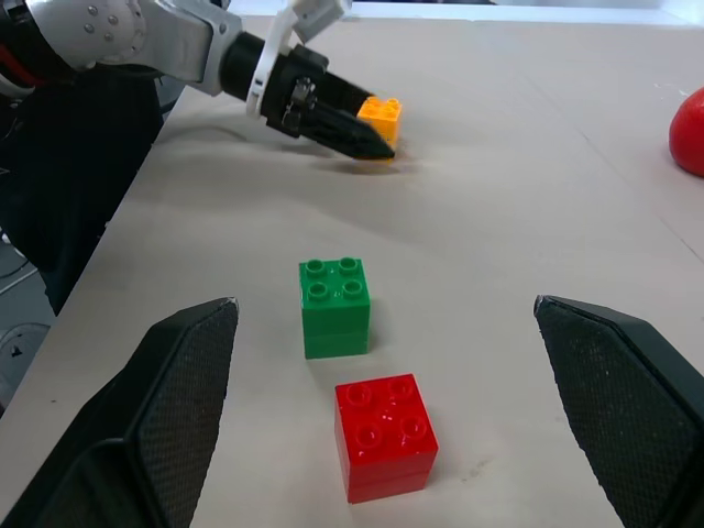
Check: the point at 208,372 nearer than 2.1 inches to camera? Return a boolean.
False
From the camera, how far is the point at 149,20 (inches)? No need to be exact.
11
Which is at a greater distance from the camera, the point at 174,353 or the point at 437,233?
point at 437,233
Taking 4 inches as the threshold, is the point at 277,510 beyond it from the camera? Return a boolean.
True
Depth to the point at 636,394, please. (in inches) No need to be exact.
3
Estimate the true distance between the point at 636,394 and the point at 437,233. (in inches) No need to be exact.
9
